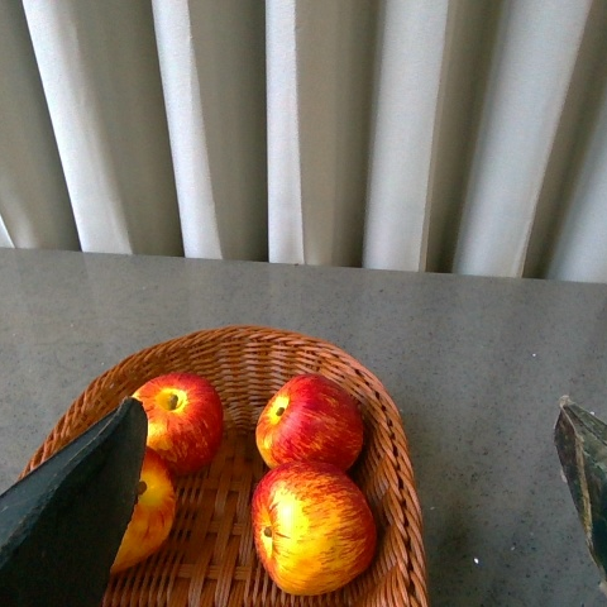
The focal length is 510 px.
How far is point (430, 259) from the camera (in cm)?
71.2
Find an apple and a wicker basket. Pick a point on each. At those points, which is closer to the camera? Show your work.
Apple: at (314, 521), depth ≈ 26.4 cm
Wicker basket: at (206, 563), depth ≈ 31.3 cm
Comparison: 26.4 < 31.3
Closer to the camera: apple
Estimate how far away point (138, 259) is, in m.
0.716
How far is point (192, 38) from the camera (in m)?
0.538
